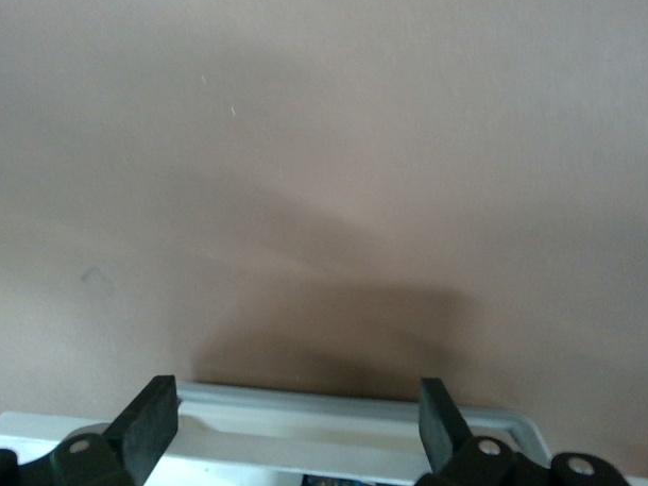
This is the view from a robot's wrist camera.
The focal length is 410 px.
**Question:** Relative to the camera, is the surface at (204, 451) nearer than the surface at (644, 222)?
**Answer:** yes

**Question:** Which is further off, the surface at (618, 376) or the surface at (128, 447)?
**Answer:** the surface at (618, 376)

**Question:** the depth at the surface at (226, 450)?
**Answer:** 7.5 inches

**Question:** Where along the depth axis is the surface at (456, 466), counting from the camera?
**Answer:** 3.8 inches

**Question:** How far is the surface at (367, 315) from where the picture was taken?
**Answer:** 11.5 inches

